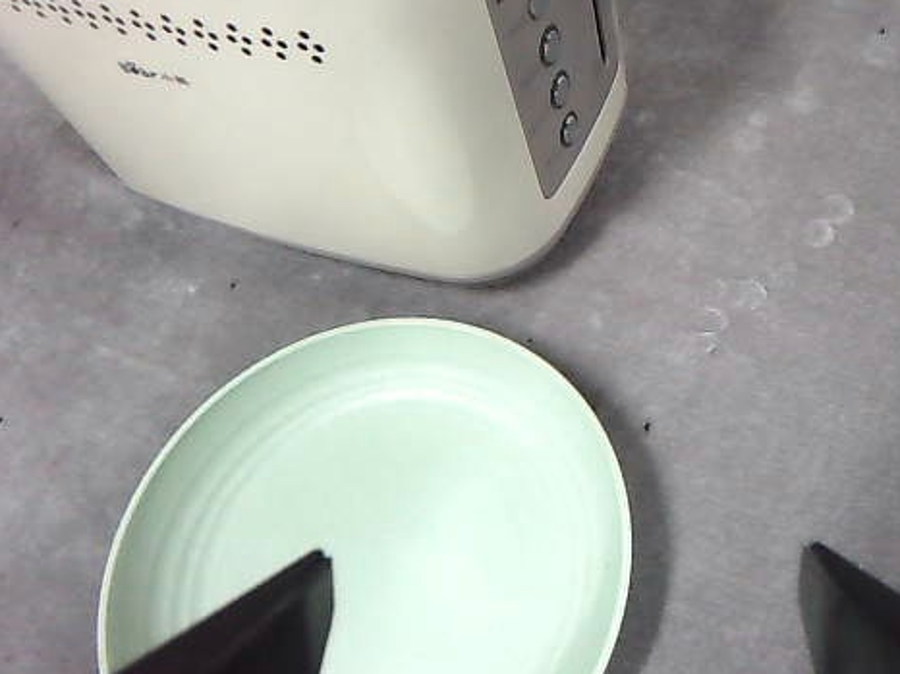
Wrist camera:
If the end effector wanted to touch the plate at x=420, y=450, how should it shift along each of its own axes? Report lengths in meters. left: 0.061, then down: 0.092, then forward: 0.221
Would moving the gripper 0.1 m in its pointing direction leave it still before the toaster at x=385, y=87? Yes
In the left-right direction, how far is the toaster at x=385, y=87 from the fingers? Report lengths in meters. left: 0.059
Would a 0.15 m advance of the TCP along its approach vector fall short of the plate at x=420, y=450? Yes
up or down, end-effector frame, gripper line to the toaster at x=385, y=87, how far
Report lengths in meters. up: 0.054
